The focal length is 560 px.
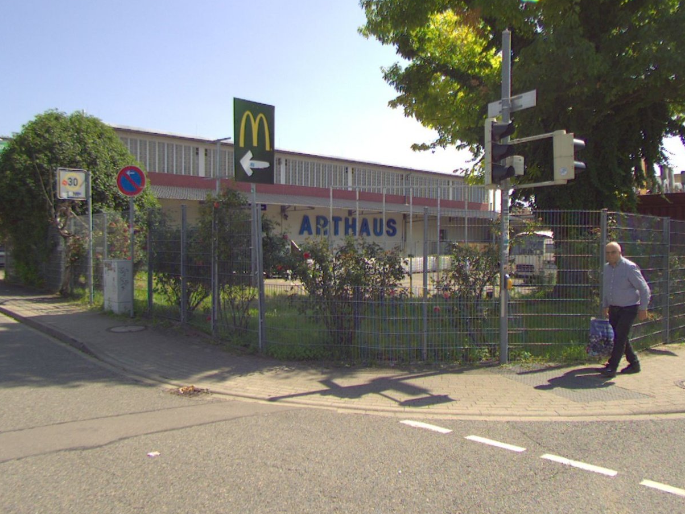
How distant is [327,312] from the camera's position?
26.8 ft

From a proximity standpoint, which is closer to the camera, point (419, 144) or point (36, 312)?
point (36, 312)

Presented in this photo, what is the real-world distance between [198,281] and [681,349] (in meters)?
7.89

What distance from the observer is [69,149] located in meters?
16.4

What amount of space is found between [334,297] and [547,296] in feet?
27.8

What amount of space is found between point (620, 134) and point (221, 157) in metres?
9.90

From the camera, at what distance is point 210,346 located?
847 centimetres

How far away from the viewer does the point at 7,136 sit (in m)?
17.0

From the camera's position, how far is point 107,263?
1162 centimetres

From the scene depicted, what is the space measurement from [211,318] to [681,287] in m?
8.61

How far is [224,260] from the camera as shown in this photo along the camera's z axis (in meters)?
9.13

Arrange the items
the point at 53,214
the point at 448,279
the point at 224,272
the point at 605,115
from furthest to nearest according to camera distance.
1. the point at 53,214
2. the point at 605,115
3. the point at 224,272
4. the point at 448,279

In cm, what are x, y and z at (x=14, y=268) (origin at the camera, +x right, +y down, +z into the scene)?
(-1050, 36, 1745)

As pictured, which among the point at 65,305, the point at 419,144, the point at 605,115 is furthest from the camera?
the point at 419,144

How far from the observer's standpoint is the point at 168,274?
10796 mm

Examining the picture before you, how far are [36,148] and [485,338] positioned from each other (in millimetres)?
14289

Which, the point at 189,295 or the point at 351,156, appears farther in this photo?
the point at 351,156

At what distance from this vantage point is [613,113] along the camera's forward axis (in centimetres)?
1356

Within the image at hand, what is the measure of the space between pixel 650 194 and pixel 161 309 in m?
13.1

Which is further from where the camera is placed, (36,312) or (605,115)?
(605,115)

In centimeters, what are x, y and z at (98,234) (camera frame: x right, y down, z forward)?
(-583, -51, 1313)

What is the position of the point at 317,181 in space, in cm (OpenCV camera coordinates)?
(-191, -533, 4152)

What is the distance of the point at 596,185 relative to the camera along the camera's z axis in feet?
46.8
